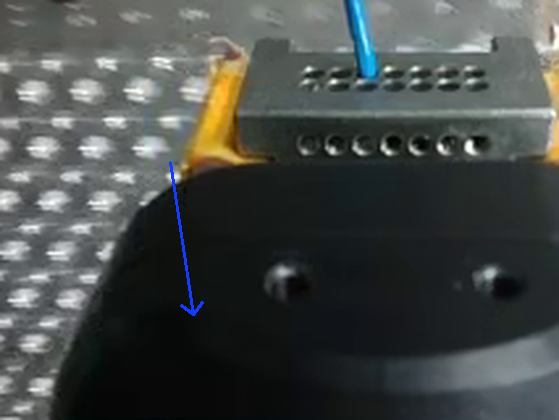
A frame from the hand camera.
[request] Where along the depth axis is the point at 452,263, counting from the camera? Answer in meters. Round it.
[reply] 0.08 m
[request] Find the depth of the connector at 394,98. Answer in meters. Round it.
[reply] 0.12 m
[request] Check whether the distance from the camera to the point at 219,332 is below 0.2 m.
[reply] yes
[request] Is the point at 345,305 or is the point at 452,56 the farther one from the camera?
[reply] the point at 452,56
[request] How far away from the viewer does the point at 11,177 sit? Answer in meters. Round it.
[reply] 0.30 m
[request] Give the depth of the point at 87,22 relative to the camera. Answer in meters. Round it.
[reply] 0.28 m
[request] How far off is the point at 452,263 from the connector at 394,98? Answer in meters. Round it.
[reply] 0.05 m
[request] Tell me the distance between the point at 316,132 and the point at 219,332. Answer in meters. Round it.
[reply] 0.06 m
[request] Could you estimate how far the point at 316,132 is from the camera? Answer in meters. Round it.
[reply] 0.12 m
